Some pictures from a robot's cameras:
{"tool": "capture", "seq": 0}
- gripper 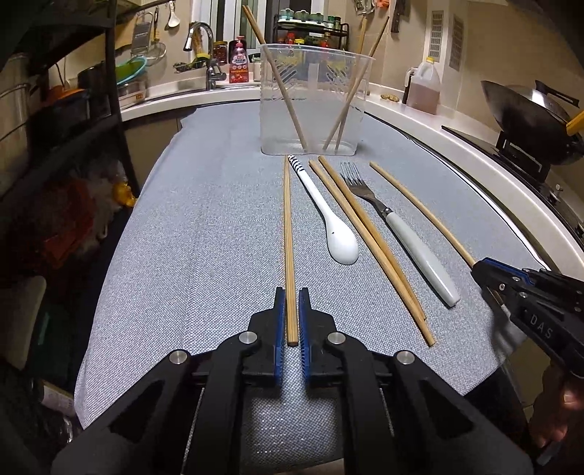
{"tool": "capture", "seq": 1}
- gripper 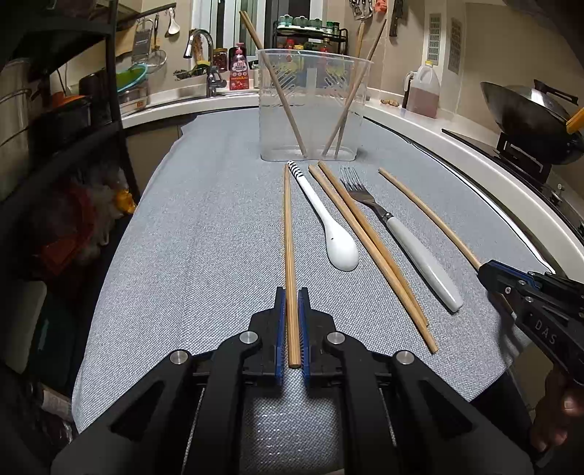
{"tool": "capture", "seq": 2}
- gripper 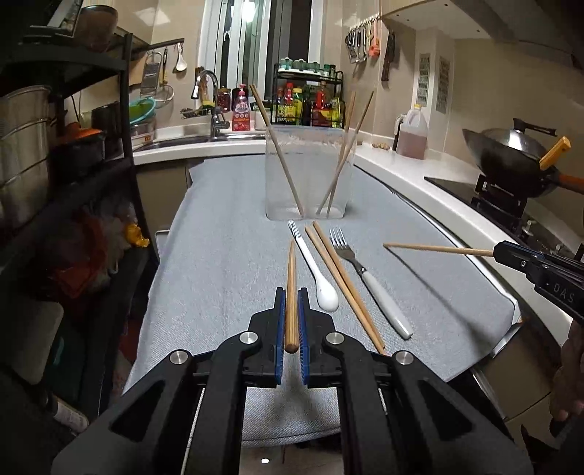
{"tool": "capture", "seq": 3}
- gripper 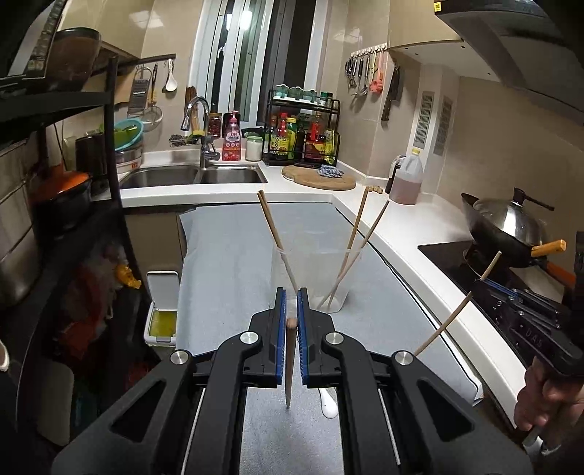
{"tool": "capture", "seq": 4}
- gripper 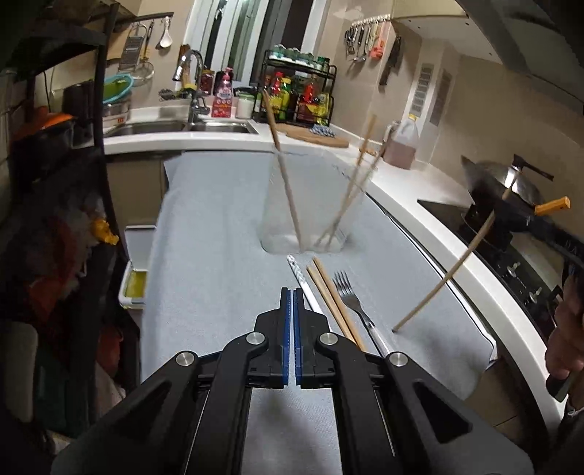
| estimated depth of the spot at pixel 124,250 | 29 inches |
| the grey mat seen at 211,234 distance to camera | 14 inches |
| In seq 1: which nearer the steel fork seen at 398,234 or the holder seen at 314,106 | The steel fork |
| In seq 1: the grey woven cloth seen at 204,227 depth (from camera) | 7 inches |
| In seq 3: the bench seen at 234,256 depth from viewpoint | 21 inches |
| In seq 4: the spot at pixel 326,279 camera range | 12 inches |
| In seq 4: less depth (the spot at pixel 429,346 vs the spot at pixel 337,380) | The spot at pixel 337,380 |
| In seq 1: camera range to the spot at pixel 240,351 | 3 inches |
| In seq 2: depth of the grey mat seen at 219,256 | 11 inches |
